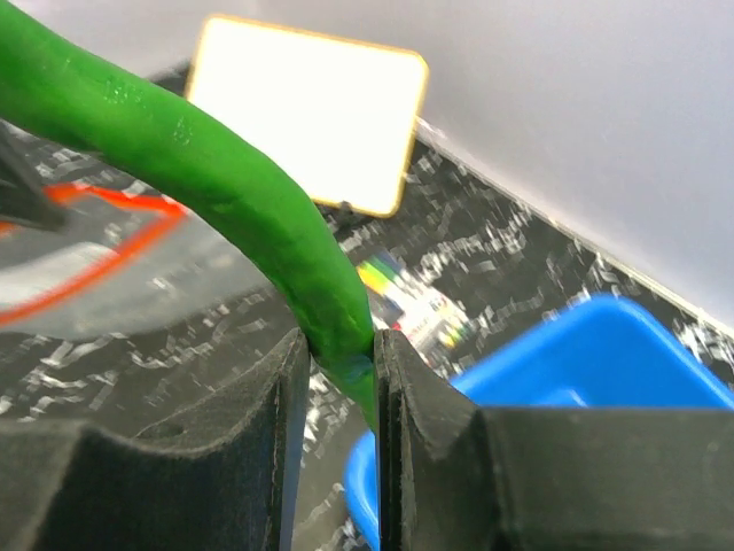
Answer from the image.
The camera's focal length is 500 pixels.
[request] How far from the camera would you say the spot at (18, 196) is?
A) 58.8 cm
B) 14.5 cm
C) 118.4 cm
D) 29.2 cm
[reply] D)
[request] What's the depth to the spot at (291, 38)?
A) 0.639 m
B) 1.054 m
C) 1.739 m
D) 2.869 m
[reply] A)
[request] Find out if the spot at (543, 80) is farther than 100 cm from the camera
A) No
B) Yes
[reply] A)
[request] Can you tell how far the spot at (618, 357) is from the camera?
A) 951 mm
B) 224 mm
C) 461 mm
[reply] C)
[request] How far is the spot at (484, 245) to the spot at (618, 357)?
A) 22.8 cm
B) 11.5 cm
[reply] A)
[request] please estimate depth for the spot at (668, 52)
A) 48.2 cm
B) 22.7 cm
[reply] A)
